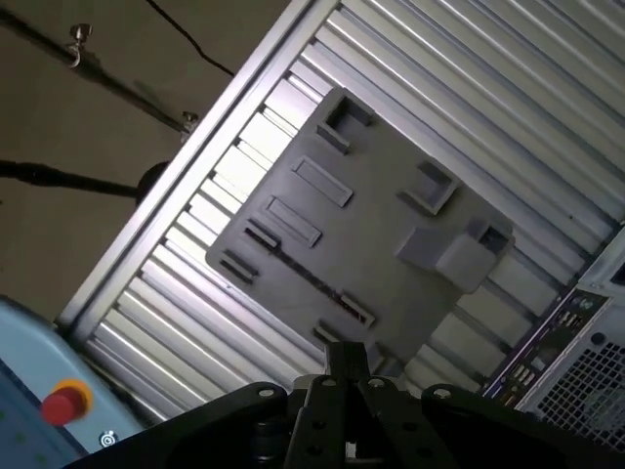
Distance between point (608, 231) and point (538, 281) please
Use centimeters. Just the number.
8.2

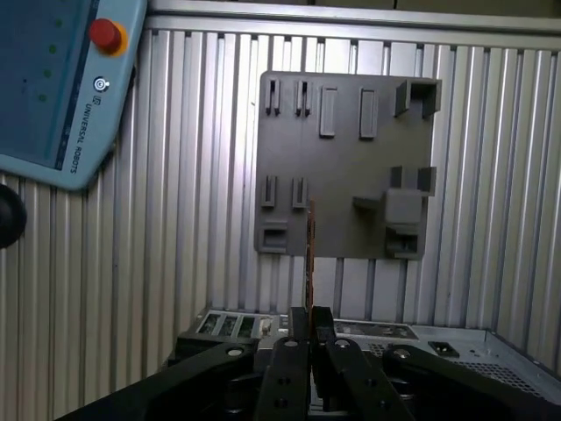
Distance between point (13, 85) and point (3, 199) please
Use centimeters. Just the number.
13.6

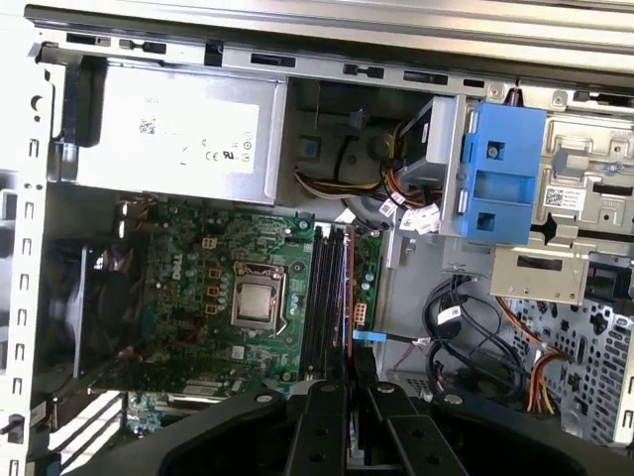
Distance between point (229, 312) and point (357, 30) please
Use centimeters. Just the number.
28.4

